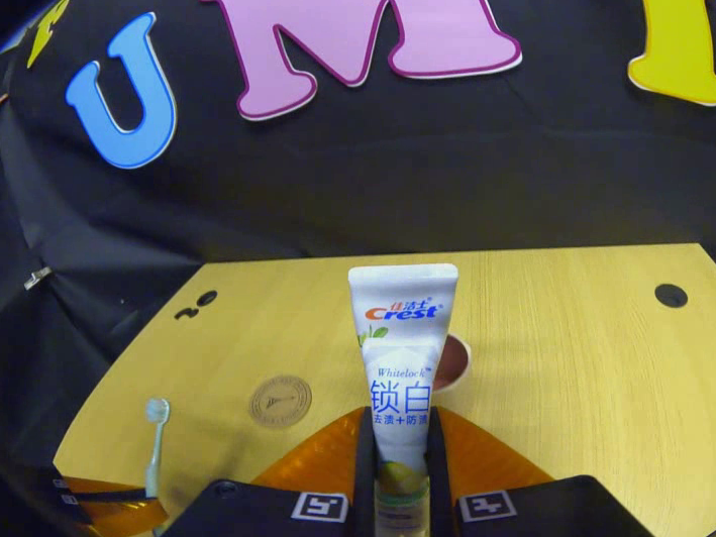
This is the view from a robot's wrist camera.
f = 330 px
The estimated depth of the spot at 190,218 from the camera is 62 centimetres.
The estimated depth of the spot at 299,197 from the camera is 52 centimetres.
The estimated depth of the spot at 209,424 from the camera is 37 centimetres.
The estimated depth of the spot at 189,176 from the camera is 52 centimetres.
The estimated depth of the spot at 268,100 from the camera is 37 centimetres.
